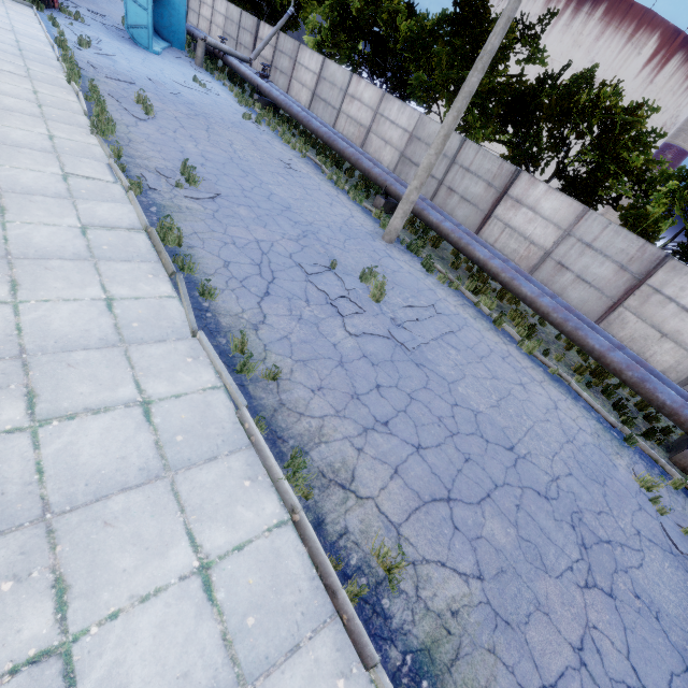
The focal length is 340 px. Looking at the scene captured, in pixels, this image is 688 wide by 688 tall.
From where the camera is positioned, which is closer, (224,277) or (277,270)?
(224,277)

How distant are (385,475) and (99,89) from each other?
14344mm

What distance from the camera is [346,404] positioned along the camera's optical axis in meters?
5.55

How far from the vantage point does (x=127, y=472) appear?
3.55 meters

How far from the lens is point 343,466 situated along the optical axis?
15.4ft

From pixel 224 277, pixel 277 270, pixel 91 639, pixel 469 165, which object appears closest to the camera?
pixel 91 639

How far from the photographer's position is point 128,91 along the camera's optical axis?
41.4ft

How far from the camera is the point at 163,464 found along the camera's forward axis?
3.75 m

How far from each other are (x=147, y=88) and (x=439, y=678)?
63.7 feet

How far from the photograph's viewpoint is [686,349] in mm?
10422

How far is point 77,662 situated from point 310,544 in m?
1.98

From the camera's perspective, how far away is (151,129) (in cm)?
1082

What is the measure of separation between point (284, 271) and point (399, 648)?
670 centimetres

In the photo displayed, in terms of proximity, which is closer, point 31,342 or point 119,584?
point 119,584

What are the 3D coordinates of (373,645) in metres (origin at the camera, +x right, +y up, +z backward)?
(0.29, -2.92, -3.34)

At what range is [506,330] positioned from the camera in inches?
422

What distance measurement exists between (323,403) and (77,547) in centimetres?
321

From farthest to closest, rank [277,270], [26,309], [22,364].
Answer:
[277,270] > [26,309] > [22,364]

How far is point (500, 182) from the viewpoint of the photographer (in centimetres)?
1371

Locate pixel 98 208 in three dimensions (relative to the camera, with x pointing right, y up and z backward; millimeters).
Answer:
(-4728, 2617, -6621)

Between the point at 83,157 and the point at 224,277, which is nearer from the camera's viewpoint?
the point at 224,277

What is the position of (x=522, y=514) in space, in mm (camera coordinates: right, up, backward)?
(2805, -2670, -5391)

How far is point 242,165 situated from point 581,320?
1224 centimetres
